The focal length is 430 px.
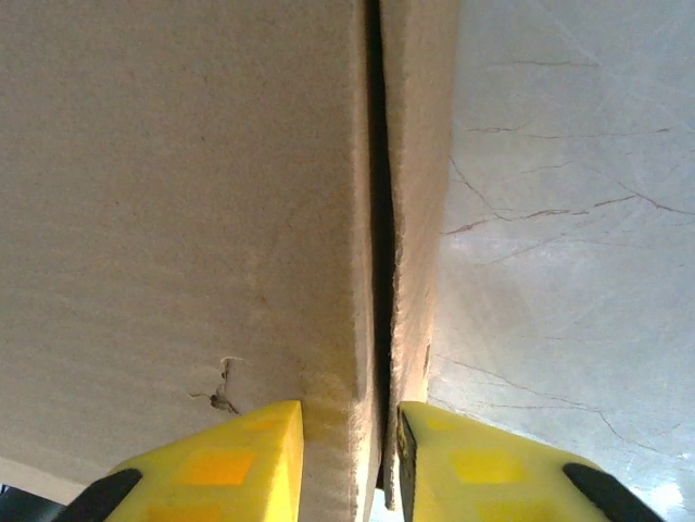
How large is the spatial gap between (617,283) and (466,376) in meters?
0.07

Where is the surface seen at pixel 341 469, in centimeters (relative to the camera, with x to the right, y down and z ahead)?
(0.0, 5.7, 11.8)

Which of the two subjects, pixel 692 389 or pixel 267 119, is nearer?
pixel 267 119

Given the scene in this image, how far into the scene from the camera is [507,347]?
155 millimetres

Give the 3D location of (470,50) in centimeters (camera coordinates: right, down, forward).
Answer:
(3.3, -5.4, 10.8)

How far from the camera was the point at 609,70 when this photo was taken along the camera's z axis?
0.10 meters

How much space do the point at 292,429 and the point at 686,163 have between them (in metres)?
0.11

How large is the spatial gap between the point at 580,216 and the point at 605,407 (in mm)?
79

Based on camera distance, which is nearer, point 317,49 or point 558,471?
point 558,471

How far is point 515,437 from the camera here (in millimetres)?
73

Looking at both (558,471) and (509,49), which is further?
(509,49)

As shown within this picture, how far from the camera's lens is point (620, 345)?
13.8 cm

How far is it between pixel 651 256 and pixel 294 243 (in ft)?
0.33

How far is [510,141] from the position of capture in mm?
116

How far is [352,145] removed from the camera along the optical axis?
9.3 centimetres

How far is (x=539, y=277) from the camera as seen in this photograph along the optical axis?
0.14 metres

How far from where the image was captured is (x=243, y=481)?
0.06 meters

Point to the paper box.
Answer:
[186, 196]
